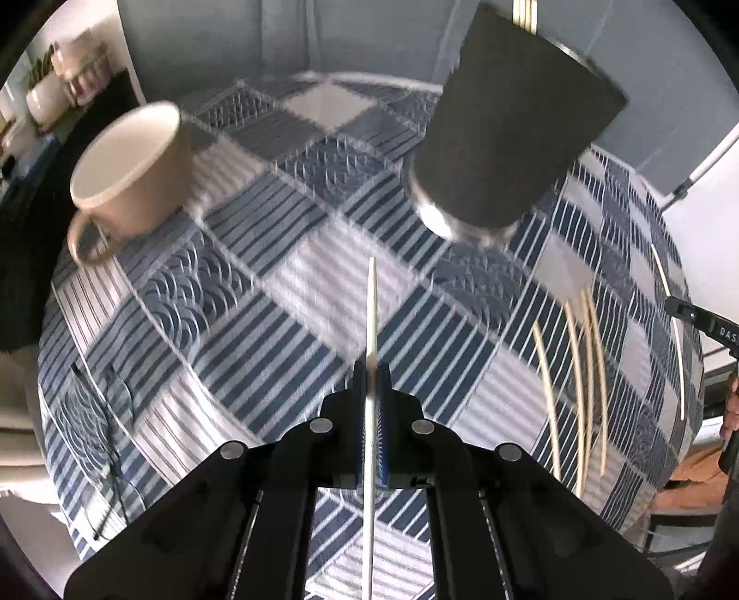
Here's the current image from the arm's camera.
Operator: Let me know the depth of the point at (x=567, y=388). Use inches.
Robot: Approx. 7.3 inches
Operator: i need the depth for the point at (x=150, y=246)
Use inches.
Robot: Approx. 6.6 inches
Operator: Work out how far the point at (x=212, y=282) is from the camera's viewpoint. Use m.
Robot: Approx. 0.168 meters
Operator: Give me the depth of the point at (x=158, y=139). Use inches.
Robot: Approx. 5.6 inches
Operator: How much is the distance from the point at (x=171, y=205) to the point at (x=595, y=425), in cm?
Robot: Approx. 39.9 centimeters
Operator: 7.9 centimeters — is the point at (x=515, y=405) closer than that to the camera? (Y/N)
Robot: N
